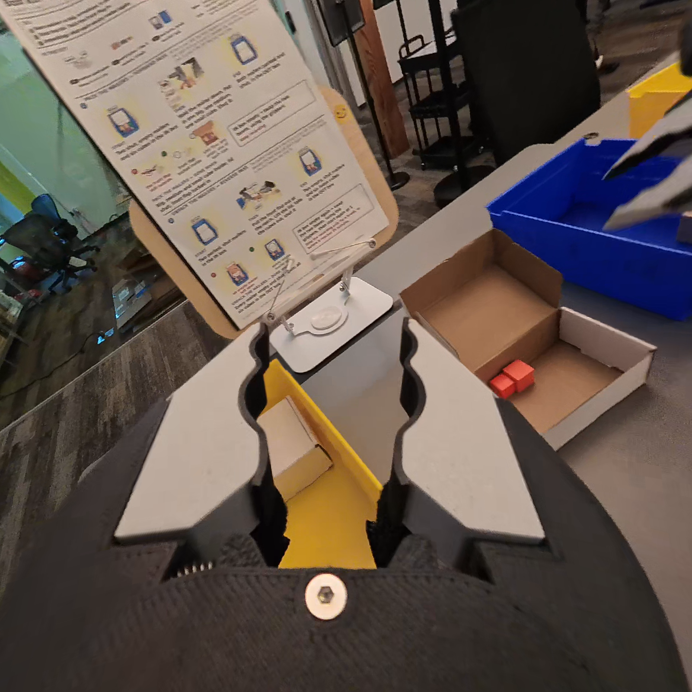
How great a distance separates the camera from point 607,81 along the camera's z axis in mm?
2543

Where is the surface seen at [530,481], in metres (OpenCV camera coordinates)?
(0.037, 0.028, 0.071)

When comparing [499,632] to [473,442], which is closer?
[499,632]

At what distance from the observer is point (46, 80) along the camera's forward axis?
15.68 inches

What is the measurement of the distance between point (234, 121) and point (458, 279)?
358mm

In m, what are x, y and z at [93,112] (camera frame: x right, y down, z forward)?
(-0.297, -0.273, 0.409)

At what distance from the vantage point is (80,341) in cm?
310.3

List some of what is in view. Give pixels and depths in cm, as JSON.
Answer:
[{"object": "stand", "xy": [191, 119], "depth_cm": 44.2}, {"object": "shut mailer box", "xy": [294, 446], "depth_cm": 43.2}, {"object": "yellow bin", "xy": [326, 518], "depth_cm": 41.4}, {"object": "open mailer box", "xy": [604, 346], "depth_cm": 40.5}, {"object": "blue bin", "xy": [595, 263], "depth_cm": 46.2}]

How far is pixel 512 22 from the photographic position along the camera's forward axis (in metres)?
0.917

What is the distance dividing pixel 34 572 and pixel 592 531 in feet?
0.312

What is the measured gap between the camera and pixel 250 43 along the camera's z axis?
452mm

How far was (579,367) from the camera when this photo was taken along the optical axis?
430 millimetres

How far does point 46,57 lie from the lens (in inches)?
15.27

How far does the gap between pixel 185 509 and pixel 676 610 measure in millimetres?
390

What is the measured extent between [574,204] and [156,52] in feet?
2.241

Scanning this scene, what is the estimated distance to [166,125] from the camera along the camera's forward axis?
0.434 metres

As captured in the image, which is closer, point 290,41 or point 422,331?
point 422,331
